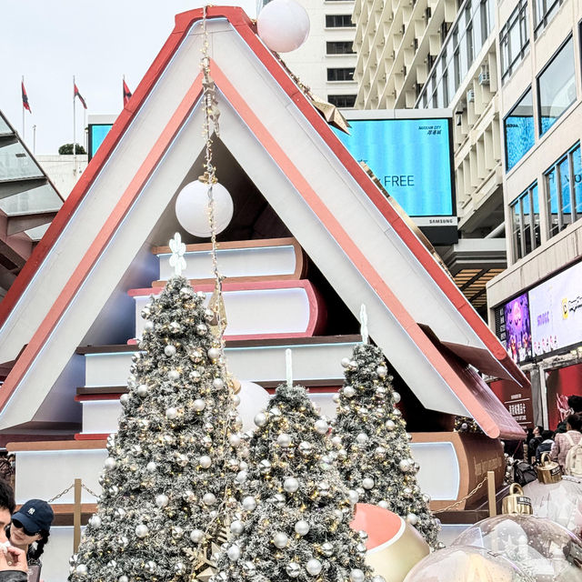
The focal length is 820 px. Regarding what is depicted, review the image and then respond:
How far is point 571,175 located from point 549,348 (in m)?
4.36

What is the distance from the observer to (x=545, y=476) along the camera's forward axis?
3379 mm

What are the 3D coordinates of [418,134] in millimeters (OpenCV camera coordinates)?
(3144, -3861, 20125)

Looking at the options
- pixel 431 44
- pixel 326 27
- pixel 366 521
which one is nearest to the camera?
pixel 366 521

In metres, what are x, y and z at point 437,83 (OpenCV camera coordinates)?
(6.86, -9.71, 38.22)

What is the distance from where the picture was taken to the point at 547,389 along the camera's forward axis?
20625mm

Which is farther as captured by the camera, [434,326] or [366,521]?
[434,326]

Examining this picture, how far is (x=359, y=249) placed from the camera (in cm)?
636

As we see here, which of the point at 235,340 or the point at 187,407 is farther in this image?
the point at 235,340

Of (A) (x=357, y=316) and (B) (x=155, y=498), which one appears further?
(A) (x=357, y=316)

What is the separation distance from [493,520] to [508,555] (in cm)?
16

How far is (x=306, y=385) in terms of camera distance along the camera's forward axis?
6434mm

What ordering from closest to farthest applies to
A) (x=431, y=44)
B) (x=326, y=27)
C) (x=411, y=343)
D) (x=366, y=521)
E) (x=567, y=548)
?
1. (x=567, y=548)
2. (x=366, y=521)
3. (x=411, y=343)
4. (x=431, y=44)
5. (x=326, y=27)

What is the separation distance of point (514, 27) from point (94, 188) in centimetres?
2023

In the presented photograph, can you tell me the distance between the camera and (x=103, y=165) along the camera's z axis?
6727 millimetres

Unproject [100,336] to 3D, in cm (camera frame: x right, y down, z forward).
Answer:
(-164, 39, 706)

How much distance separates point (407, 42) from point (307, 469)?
4278 centimetres

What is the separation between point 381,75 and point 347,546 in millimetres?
50790

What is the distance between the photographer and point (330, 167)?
6.46m

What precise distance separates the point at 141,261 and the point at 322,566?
4428mm

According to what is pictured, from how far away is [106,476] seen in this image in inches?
174

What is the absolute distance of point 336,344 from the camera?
6445 mm

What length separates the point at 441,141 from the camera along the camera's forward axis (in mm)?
20047
